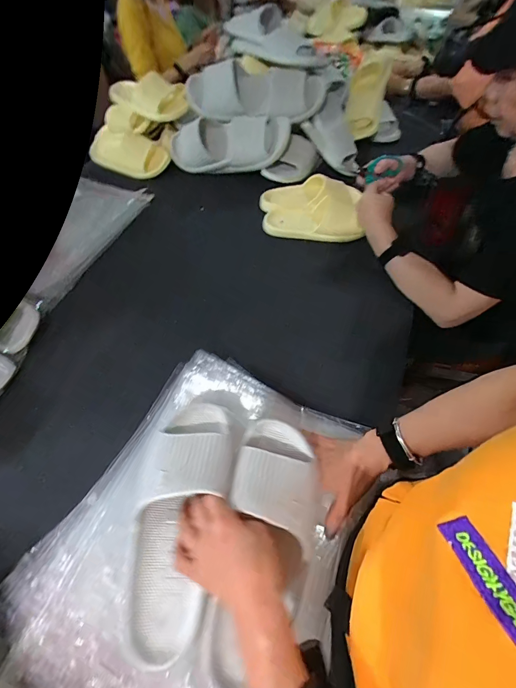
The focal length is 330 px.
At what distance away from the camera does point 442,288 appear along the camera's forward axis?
0.64 meters

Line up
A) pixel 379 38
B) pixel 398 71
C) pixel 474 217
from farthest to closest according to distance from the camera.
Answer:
pixel 379 38
pixel 398 71
pixel 474 217

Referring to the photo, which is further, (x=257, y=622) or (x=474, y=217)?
(x=474, y=217)

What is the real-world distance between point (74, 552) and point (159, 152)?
97.9cm

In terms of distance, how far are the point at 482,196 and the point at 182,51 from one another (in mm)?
1429

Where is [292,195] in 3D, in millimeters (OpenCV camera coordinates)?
(89, -378, 845)

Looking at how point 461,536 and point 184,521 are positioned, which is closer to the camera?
point 461,536

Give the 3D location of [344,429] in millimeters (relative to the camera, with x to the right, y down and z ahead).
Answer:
(130, 130, 502)

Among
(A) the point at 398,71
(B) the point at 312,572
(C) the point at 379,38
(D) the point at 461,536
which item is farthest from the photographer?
(C) the point at 379,38

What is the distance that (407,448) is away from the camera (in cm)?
39.7

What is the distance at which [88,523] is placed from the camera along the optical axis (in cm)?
42.2

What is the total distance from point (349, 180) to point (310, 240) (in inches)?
9.07

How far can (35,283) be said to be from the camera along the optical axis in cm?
71.5

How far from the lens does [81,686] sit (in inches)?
13.36

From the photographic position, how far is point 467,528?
6.52 inches

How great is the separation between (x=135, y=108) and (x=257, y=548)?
1.17 m

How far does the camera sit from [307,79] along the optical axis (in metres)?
0.89

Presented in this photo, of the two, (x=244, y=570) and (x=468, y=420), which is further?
(x=468, y=420)

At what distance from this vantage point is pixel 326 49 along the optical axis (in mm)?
1133

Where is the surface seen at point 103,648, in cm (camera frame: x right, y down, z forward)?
(-16.6, 32.9, 35.8)

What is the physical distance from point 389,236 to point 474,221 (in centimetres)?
31.8

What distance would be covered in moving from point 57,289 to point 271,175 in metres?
0.60

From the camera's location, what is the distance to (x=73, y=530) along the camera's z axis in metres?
0.42
